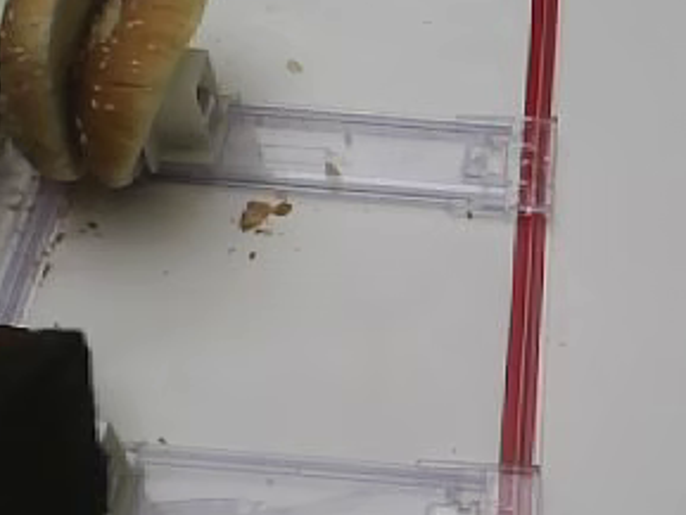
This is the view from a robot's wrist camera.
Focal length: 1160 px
* **depth reading for pixel [174, 388]:** 37.7 cm
* **true distance pixel [295, 426] to pixel [174, 388]:** 4.0 cm
* **pixel [388, 312] camera distance:** 38.3 cm
* **pixel [302, 248] camera distance:** 39.7 cm
* **pixel [309, 91] depth (from camera):** 42.5 cm
* **viewer distance to pixel [10, 88]:** 35.1 cm
